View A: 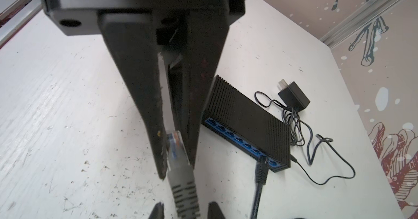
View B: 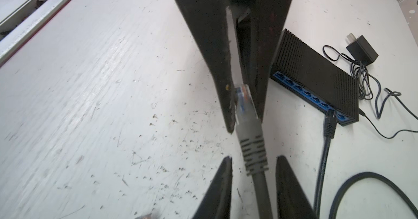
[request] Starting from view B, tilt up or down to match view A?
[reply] Up
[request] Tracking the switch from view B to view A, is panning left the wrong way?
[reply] No
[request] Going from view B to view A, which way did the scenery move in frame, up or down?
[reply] Down
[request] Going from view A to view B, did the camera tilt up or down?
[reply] Down
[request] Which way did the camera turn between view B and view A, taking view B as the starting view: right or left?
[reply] Right
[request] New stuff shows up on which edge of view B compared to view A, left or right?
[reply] Left
